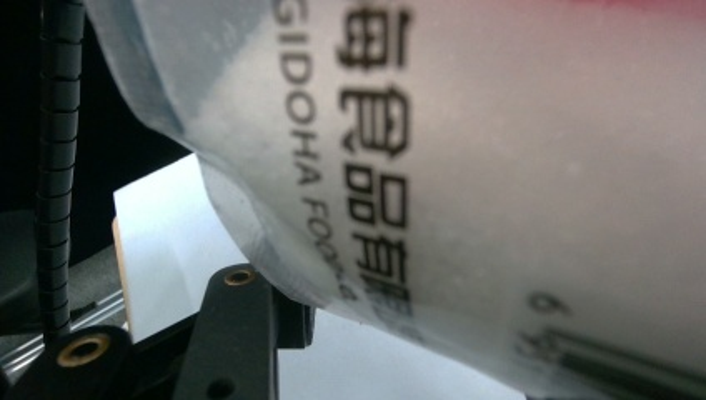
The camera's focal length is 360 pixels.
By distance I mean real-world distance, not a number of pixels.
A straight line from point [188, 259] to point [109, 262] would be 1.216 metres long.
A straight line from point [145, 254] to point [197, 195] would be 0.064 metres long.
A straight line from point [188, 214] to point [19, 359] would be 1.256 metres long.
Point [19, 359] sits 1.086 metres from the camera.
